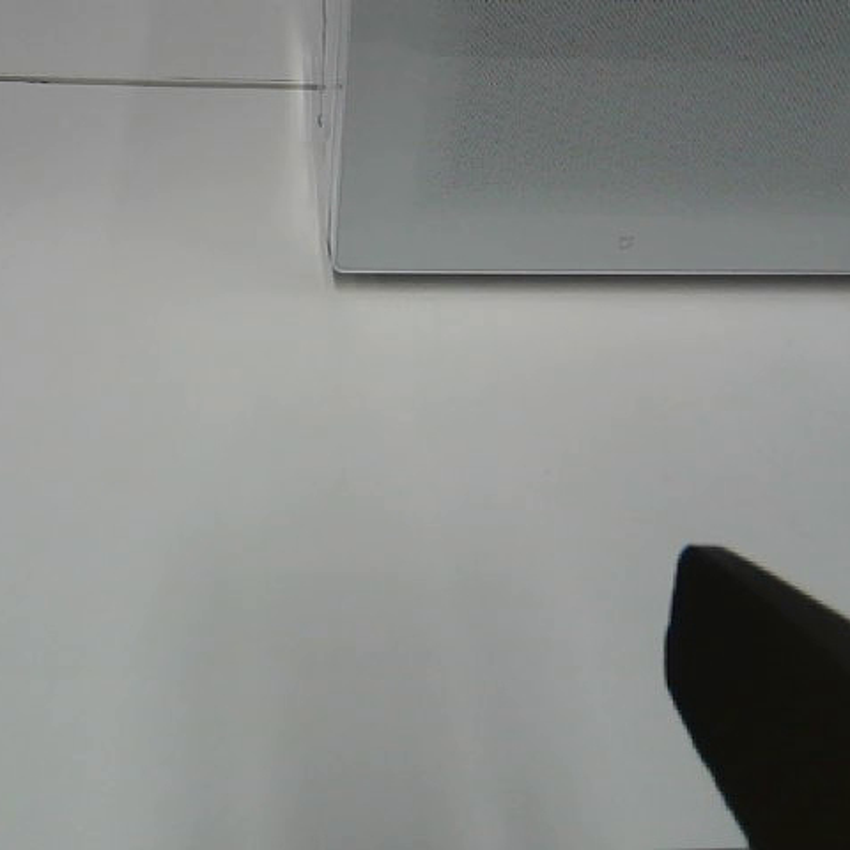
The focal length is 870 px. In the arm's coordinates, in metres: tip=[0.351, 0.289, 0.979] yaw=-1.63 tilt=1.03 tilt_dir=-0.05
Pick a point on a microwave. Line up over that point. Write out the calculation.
Microwave: at (514, 137)
Spot straight below the gripper: below the picture
Gap right in the picture ~ 0.097 m
Gap up in the picture ~ 0.315 m
Picture right, in the arm's axes = (cos(yaw), sin(yaw)) = (cos(-1.63), sin(-1.63)) = (-0.059, -0.998)
Picture up, in the arm's axes = (-sin(yaw), cos(yaw)) = (0.998, -0.059)
Move = gap right * picture right + gap up * picture up = 0.097 * (-0.059, -0.998) + 0.315 * (0.998, -0.059) = (0.309, -0.115) m
Target = tip + move = (0.351, 0.289) + (0.309, -0.115) = (0.660, 0.174) m
Distance to move = sqrt(0.309**2 + (-0.115)**2) = 0.330 m
Lined up before moving (within 0.02 m)? 0.330 >= 0.02, so no
